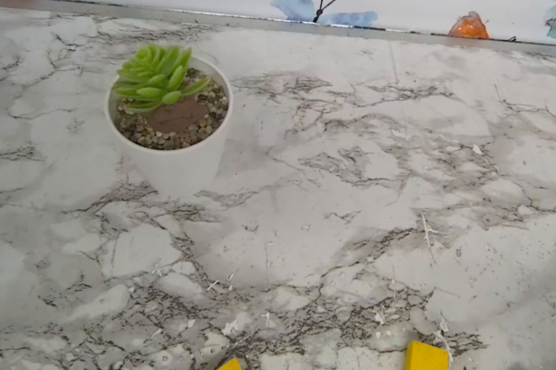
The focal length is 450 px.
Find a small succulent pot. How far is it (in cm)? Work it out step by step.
Pixel: (167, 136)
Edges: (107, 105), (226, 135)
Size in the image = sqrt((226 - 107)^2 + (135 - 105)^2) = 123 px
Actual size ≈ 8.9 cm
Depth = focal length * actual size / size in the image = 450 * 8.9 / 123 = 32.6 cm
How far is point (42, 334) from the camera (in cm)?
31.7
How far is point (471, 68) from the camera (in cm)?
53.7
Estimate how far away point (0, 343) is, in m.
0.31
